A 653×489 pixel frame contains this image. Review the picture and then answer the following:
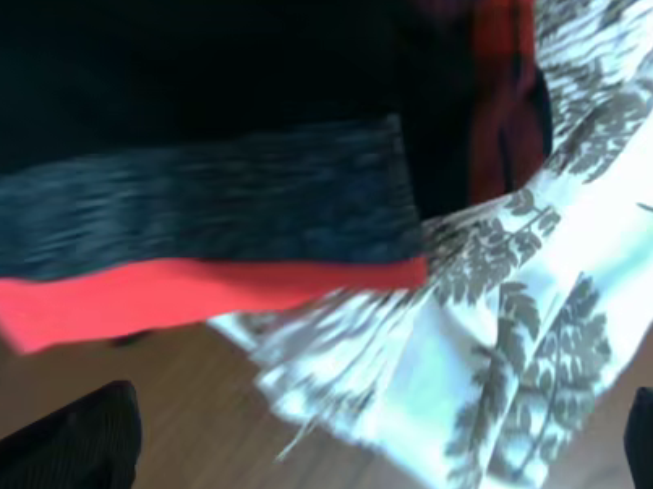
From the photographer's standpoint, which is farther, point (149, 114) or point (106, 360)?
point (106, 360)

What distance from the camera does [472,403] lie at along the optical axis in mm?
176

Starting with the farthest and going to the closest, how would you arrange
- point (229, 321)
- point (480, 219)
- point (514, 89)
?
1. point (229, 321)
2. point (480, 219)
3. point (514, 89)

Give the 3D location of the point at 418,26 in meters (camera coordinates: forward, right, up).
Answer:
(0.153, 0.028, 0.065)

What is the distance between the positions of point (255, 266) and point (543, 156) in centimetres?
9.8

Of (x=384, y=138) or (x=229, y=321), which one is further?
(x=229, y=321)

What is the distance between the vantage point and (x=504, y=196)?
182mm

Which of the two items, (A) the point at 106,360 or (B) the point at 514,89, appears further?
(A) the point at 106,360

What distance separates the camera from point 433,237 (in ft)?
0.576

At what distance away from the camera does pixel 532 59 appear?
0.527ft

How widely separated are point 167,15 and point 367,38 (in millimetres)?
56

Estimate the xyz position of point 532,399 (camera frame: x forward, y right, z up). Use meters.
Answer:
(0.181, 0.073, -0.055)

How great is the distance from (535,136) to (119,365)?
0.628 ft

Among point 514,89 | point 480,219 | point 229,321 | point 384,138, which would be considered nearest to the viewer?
point 384,138

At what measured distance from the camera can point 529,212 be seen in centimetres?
18.8

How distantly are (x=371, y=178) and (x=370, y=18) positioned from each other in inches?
1.77

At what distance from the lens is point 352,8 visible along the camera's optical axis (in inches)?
5.66

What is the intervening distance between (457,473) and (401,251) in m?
0.088

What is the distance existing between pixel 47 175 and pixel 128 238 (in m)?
0.030

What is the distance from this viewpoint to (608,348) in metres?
0.188

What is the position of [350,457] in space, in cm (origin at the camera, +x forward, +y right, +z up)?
(21.5, 1.0, -8.7)

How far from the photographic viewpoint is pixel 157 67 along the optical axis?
0.152 meters

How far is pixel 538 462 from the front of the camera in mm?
178
